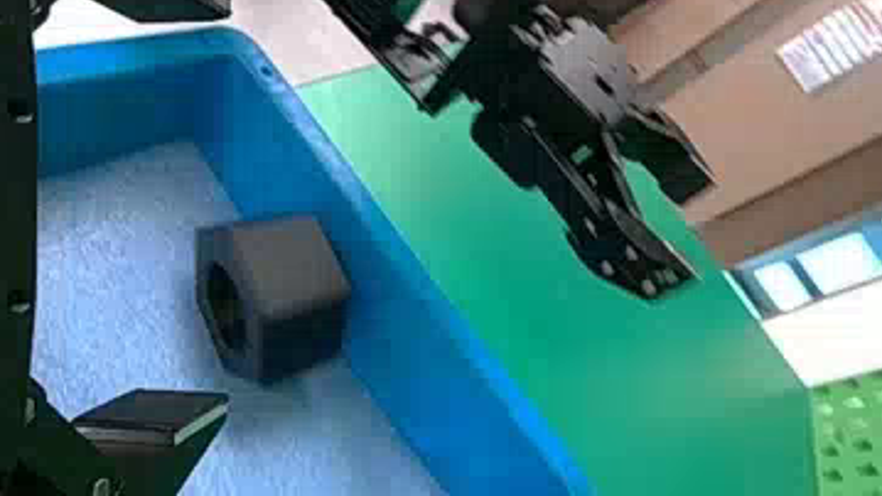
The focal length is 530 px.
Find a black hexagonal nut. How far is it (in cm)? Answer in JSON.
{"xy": [271, 278], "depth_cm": 26.9}
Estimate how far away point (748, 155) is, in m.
2.15
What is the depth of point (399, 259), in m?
0.32
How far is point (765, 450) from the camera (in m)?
0.76
